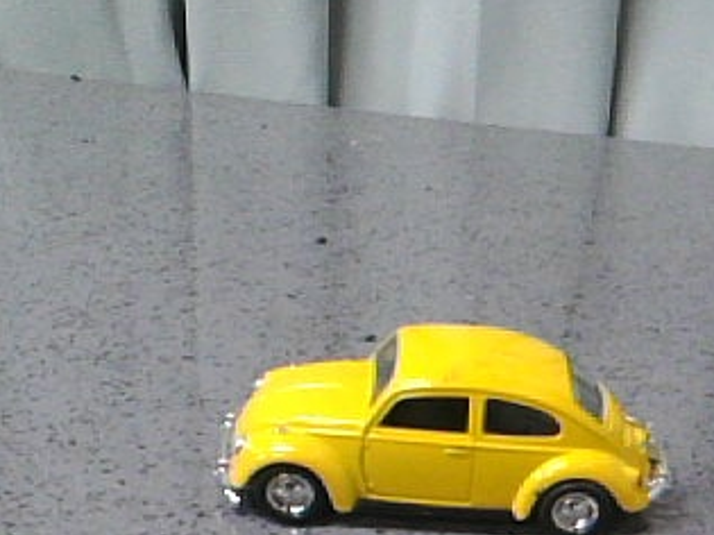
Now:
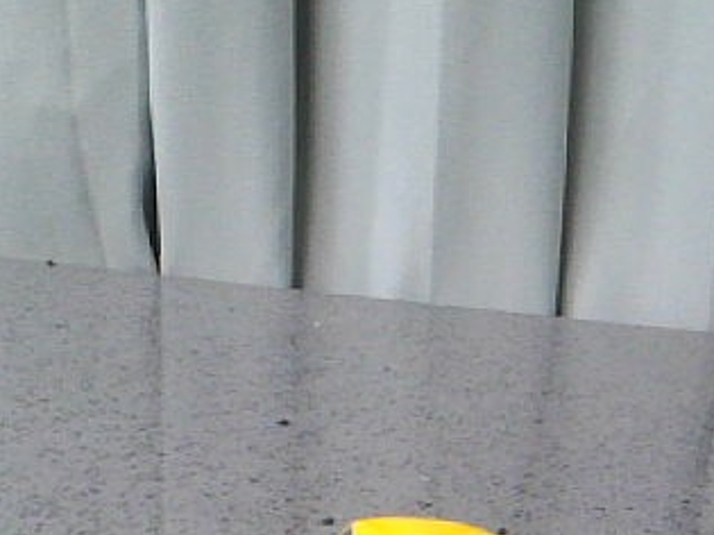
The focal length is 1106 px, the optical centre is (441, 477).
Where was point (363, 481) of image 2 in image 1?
[406, 299]
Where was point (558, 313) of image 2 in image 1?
[610, 134]
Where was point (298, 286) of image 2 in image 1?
[334, 104]
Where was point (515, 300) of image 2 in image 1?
[564, 119]
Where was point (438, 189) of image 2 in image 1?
out of view
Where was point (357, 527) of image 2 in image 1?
[402, 333]
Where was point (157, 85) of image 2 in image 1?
out of view
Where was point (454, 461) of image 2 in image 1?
[500, 281]
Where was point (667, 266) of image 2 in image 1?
out of view
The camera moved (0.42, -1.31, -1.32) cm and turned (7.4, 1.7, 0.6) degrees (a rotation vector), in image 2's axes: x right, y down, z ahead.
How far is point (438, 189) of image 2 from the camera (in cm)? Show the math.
Match in image 1: out of view, so can't triangulate
Depth by eye: about 62.2 cm
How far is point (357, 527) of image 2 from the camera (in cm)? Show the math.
Match in image 1: (402, 333)
Lens distortion: small
Without the rotation = (402, 333) rotated by (-7.4, -1.7, -0.6) degrees = (369, 477)
Parallax in y = 477 - 527 = -50 px
Pixels from centre = 477 - 477 = 0 px
Depth = (focal length * move down - pixels from centre * move ahead) / parallax = (1106 * (-1.31) - 0 * (-1.32)) / (-50) = (-1448.86 - 0) / (-50) = -1448.86 / (-50) = 29.0 cm
